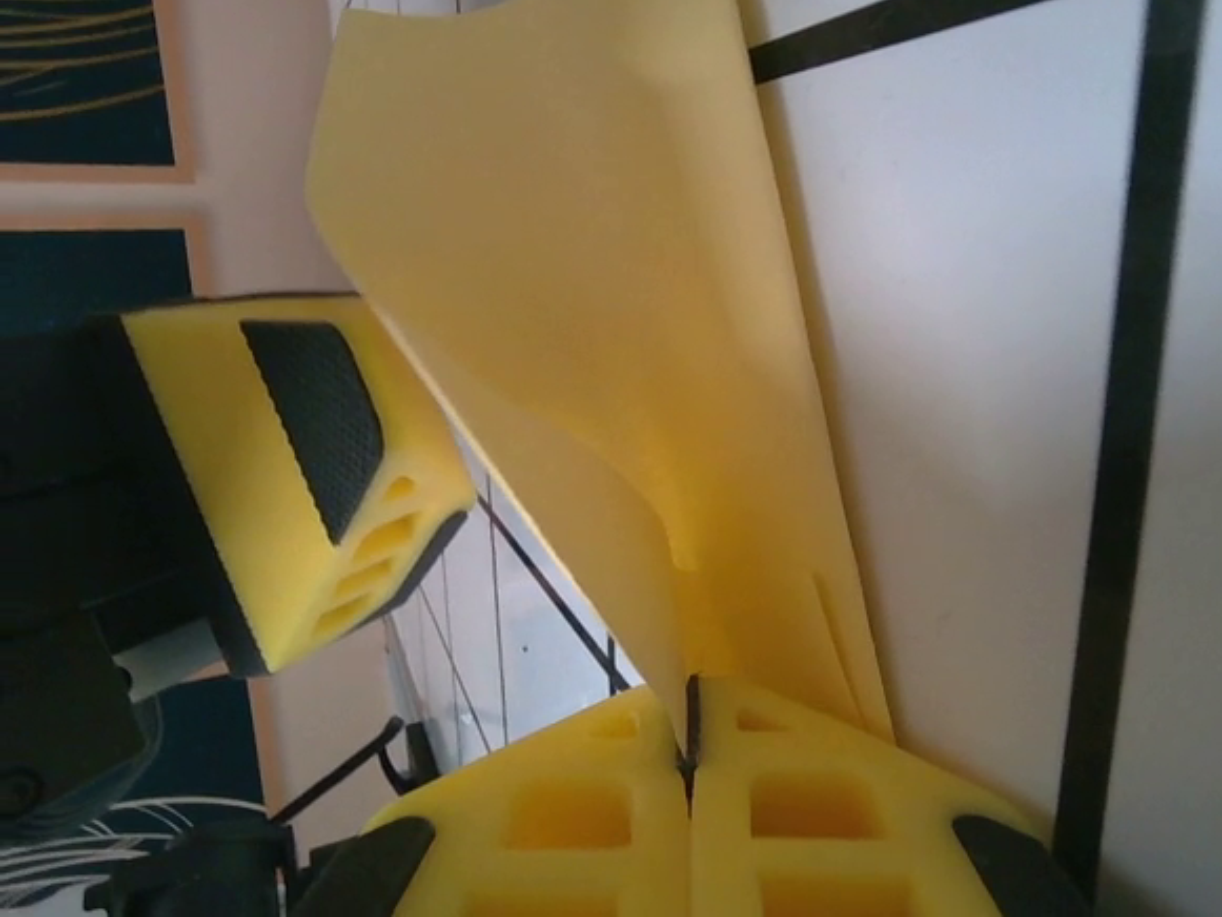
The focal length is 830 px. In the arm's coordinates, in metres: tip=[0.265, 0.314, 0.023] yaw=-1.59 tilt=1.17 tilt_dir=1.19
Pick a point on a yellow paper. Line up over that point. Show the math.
Yellow paper: pixel (543, 190)
Going straight down, the gripper lands at: (793, 702)
Offset right in the image ≈ -0.013 m
Offset up in the image ≈ 0.060 m
Image right, in the arm's axes = (cos(yaw), sin(yaw)) = (cos(-1.59), sin(-1.59)) = (-0.019, -1.000)
Image up, in the arm's axes = (-sin(yaw), cos(yaw)) = (1.000, -0.019)
Move = offset right × image right + offset up × image up = -0.013 × (-0.019, -1.000) + 0.060 × (1.000, -0.019) = (0.060, 0.012) m
New position = tip + move = (0.265, 0.314) + (0.060, 0.012) = (0.325, 0.326) m
Length of the move = √(0.060² + 0.012²) = 0.061 m
Lined up before moving (within 0.02 m)? 0.061 ≥ 0.02, so no
